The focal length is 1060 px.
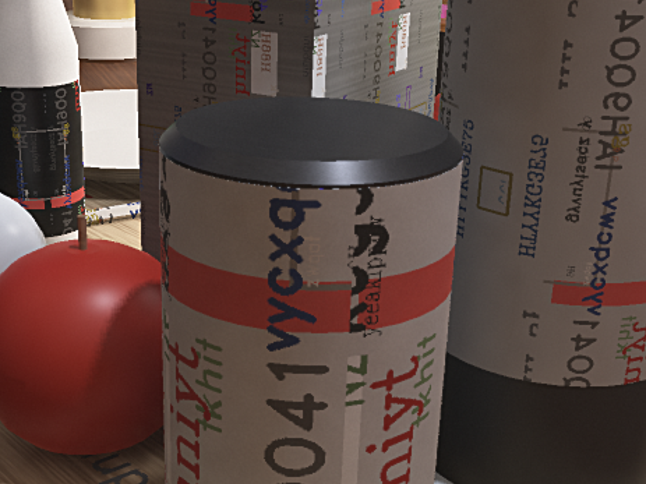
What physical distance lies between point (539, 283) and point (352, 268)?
0.068 m

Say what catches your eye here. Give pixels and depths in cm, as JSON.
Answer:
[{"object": "can", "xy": [304, 329], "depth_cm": 23.7}, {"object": "bottle", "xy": [31, 88], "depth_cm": 43.2}]

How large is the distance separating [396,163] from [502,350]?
0.263 ft

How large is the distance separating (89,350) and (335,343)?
0.268 ft

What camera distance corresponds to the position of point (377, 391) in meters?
0.247

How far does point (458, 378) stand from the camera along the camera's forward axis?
302mm

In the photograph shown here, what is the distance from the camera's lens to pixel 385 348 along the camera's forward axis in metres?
0.244

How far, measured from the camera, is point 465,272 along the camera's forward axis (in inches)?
11.50

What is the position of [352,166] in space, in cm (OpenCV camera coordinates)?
(0.6, -1.6, 22.9)

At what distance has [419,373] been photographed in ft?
0.835

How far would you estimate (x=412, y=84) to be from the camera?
0.372 meters

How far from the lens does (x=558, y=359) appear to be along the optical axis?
0.933ft

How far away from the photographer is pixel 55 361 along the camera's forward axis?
0.285 m

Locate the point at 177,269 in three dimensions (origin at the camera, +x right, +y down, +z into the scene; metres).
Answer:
(-0.034, 0.007, 0.249)

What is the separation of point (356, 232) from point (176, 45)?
0.122 m
